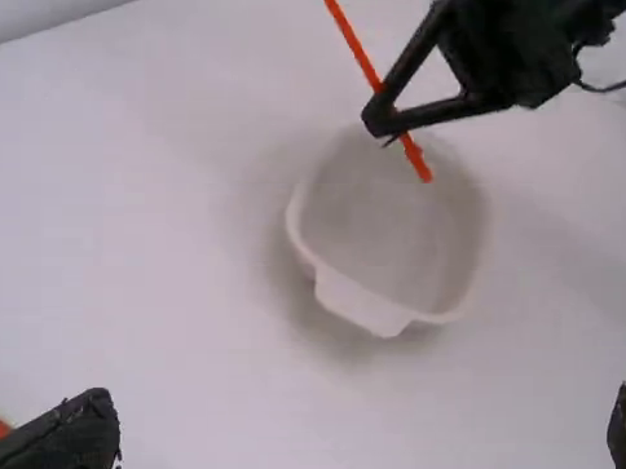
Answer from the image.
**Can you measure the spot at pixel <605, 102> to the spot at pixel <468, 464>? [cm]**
74.1 cm.

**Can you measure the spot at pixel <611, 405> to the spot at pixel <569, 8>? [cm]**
28.2 cm.

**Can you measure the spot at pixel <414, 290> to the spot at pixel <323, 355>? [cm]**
9.6 cm.

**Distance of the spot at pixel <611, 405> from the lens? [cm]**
35.4 cm.

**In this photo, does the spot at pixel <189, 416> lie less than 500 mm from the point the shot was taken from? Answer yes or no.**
Yes.

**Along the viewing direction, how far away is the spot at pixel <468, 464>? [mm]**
292 mm.

